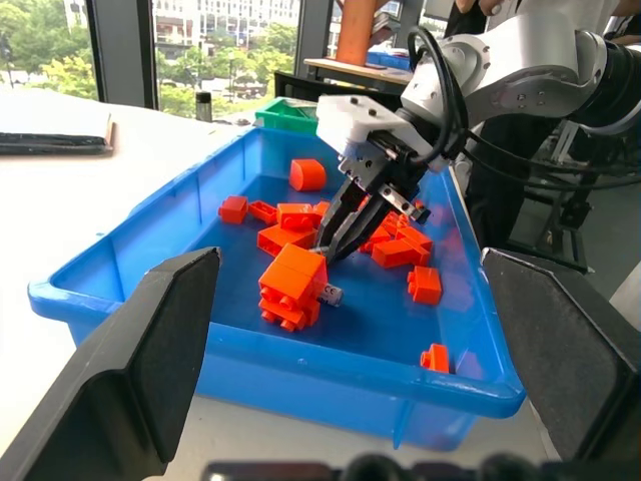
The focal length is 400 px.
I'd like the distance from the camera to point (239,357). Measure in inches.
6.7 inches
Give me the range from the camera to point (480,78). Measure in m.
0.280 metres
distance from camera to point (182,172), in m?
0.318 metres
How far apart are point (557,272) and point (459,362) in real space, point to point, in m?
0.165 metres
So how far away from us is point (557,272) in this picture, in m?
0.078 metres
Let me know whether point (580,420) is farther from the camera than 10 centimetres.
no
